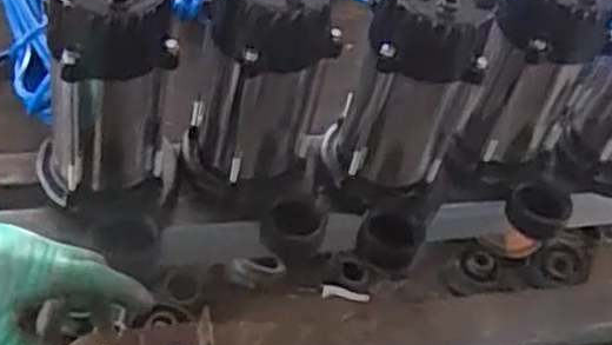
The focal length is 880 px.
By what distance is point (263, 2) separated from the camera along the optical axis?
629mm

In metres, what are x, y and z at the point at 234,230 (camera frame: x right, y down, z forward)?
(-0.062, 0.050, 0.771)

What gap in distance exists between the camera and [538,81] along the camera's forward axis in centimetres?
75.2

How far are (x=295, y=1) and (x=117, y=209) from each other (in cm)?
24.3

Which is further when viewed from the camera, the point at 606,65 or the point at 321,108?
the point at 321,108

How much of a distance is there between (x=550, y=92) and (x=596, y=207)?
0.648ft

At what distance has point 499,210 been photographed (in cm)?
84.8

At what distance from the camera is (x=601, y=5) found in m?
0.68

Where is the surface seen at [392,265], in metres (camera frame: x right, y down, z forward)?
(0.071, 0.076, 0.744)

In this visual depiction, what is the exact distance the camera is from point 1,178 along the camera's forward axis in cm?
75.5

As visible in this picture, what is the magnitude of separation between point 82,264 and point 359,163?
0.29 metres

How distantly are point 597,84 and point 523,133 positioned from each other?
78 millimetres

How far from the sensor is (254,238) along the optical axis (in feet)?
2.51

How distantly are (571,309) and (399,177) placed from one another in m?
0.19

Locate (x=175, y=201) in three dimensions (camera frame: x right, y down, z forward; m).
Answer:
(-0.119, 0.026, 0.803)

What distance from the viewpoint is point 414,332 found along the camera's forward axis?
0.77 meters

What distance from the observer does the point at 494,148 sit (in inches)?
32.26

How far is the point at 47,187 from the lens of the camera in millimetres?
729

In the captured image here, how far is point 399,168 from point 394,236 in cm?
6.0
